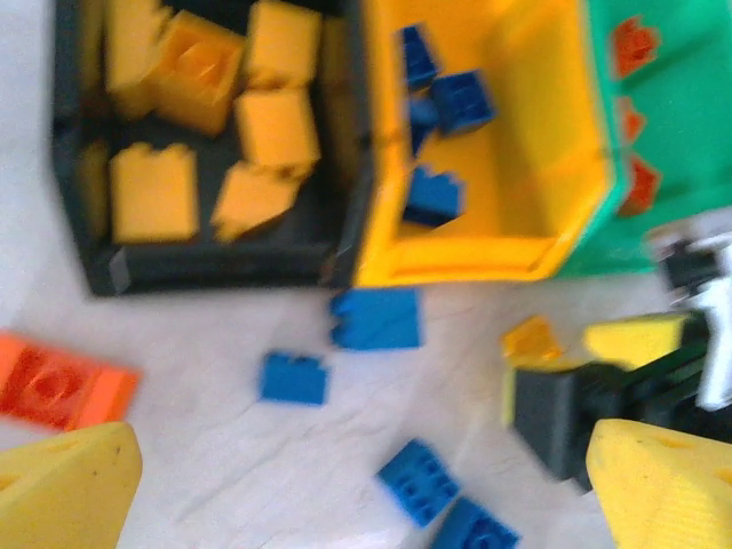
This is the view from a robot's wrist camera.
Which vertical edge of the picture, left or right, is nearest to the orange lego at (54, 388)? left
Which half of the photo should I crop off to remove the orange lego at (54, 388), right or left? left
